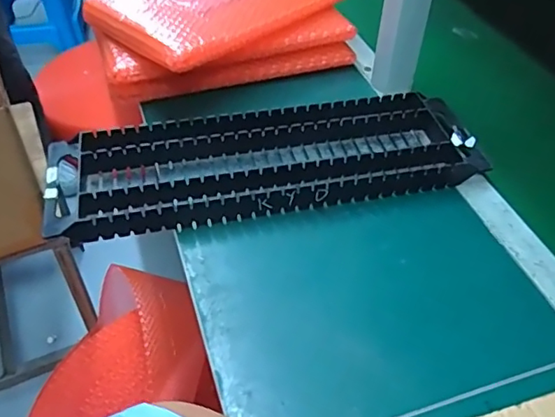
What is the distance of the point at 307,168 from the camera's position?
0.57m

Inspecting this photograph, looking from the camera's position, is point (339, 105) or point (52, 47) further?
point (52, 47)

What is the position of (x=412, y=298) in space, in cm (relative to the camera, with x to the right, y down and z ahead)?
(12.6, 8.4, 50.9)

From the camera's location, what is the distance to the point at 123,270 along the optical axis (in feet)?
3.86

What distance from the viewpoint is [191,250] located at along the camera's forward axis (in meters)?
0.53

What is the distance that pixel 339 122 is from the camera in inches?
24.73

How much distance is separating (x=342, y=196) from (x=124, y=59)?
309 millimetres

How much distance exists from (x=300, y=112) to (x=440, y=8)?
1.276 feet

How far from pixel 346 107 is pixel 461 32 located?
1.104ft

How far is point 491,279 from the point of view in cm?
51.5

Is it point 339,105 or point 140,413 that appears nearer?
point 140,413

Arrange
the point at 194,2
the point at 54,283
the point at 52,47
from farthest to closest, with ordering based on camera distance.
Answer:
the point at 52,47 → the point at 54,283 → the point at 194,2

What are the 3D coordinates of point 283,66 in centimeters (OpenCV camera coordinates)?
(0.8, -18.9, 72.5)

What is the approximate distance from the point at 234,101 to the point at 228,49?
0.313 ft

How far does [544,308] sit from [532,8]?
0.73 metres

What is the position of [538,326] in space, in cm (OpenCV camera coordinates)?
(22.9, 10.3, 47.8)

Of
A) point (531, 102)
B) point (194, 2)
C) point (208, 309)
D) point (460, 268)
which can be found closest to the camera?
point (208, 309)

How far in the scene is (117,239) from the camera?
146.0 cm

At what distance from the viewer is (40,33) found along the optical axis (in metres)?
2.05

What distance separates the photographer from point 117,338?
108.3cm

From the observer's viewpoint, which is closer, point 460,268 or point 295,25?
point 460,268

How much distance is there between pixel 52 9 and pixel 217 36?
169.6 cm

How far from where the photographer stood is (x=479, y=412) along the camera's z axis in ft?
1.36
